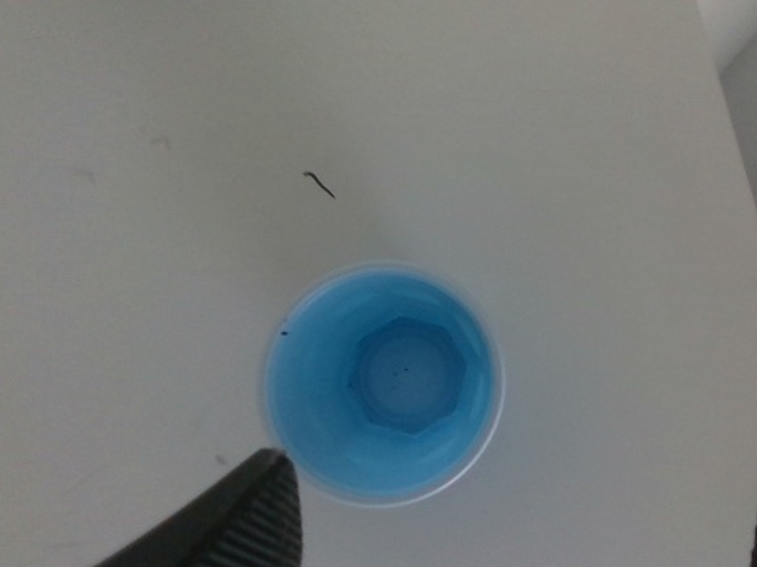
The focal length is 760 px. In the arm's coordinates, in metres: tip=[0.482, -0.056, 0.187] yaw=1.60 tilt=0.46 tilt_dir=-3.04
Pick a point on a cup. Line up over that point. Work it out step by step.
Cup: at (385, 384)
Going straight down, the gripper lands at: (524, 428)
Offset right in the image: about -0.057 m
Offset up in the image: about 0.018 m
Image right, in the arm's axes = (cos(yaw), sin(yaw)) = (cos(1.60), sin(1.60)) = (-0.029, 1.000)
Image up, in the arm's axes = (-sin(yaw), cos(yaw)) = (-1.000, -0.029)
Move = offset right * image right + offset up * image up = -0.057 * (-0.029, 1.000) + 0.018 * (-1.000, -0.029) = (-0.016, -0.058) m
New position = tip + move = (0.482, -0.056) + (-0.016, -0.058) = (0.466, -0.114) m
Length of the move = sqrt((-0.016)^2 + (-0.058)^2) = 0.060 m
Lined up before the move (within 0.02 m)? 0.060 >= 0.02, so no
